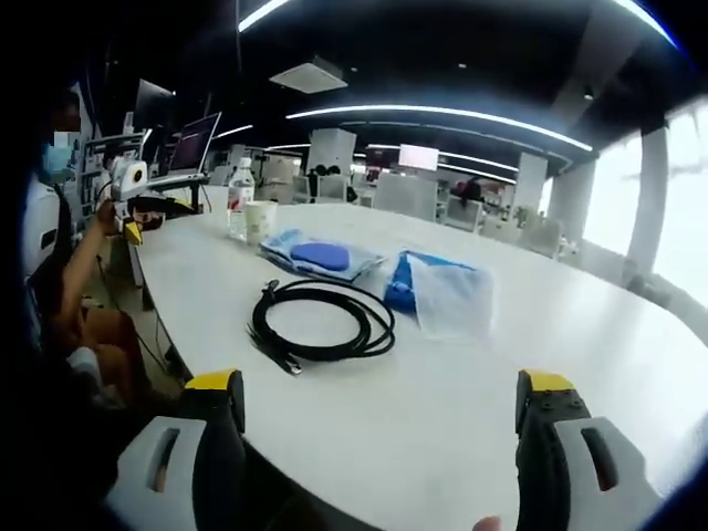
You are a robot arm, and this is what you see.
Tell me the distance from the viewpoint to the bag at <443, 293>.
0.281 meters

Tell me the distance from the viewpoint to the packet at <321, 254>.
0.386 meters

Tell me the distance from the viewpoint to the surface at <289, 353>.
0.182 meters

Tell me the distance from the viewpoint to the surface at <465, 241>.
0.829 meters

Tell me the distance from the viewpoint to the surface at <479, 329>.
0.244 meters

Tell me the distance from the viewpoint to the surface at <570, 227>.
3.492 meters

